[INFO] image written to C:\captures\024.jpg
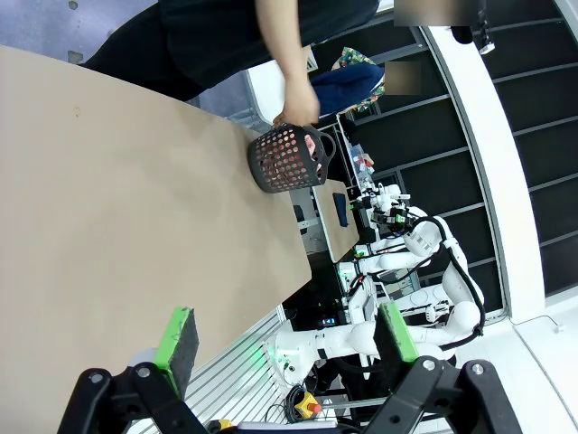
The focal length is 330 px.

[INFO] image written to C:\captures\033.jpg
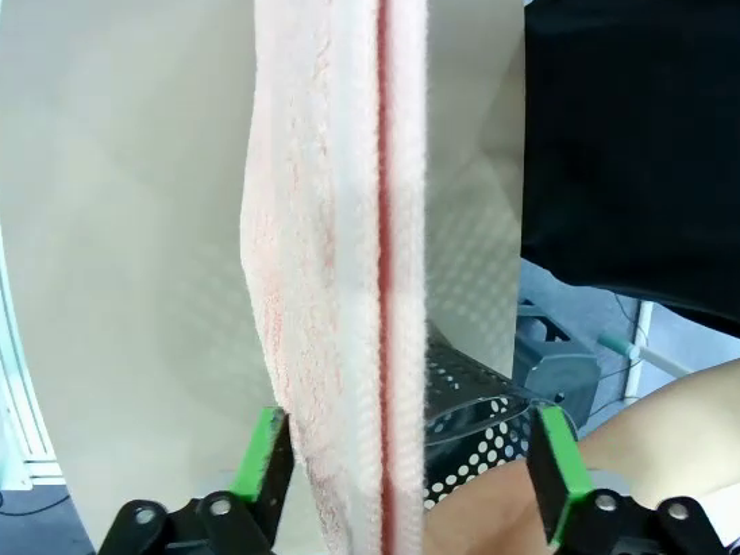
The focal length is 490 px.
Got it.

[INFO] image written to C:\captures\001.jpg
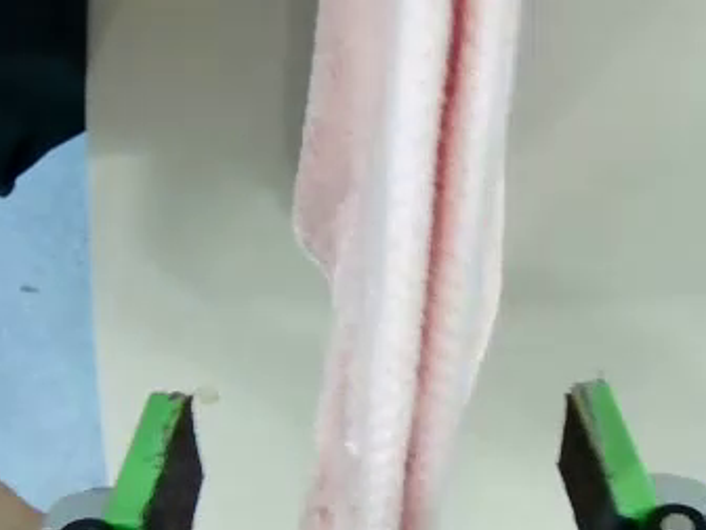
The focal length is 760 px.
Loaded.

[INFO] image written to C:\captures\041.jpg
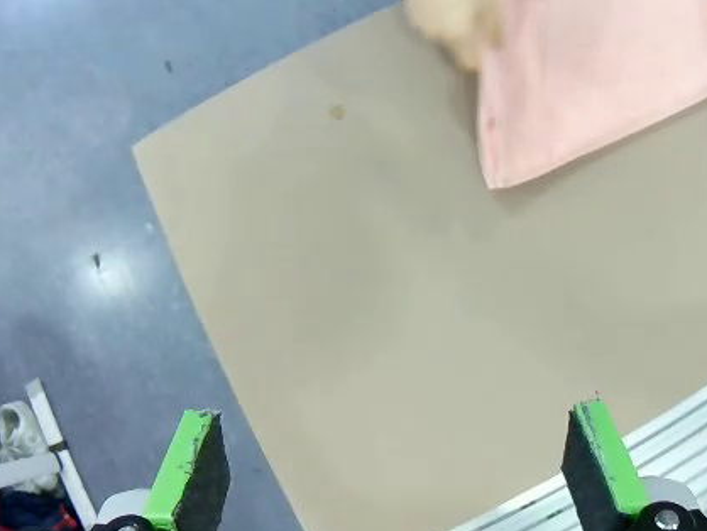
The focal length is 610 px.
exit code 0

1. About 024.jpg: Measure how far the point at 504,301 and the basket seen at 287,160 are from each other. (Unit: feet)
15.3 ft.
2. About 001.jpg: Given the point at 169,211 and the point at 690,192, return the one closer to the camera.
The point at 690,192.
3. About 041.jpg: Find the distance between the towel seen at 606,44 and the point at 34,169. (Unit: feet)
5.7 ft.
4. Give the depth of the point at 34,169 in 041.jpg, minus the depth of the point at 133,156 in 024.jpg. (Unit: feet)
4.0 ft.
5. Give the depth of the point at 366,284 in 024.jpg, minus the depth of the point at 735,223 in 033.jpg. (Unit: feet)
7.8 ft.
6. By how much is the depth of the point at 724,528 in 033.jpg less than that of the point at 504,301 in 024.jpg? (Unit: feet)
10.2 ft.
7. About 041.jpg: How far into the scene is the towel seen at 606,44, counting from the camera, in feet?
2.2 ft.
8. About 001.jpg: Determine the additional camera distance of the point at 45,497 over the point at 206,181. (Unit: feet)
4.4 ft.
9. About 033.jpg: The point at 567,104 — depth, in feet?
1.6 ft.
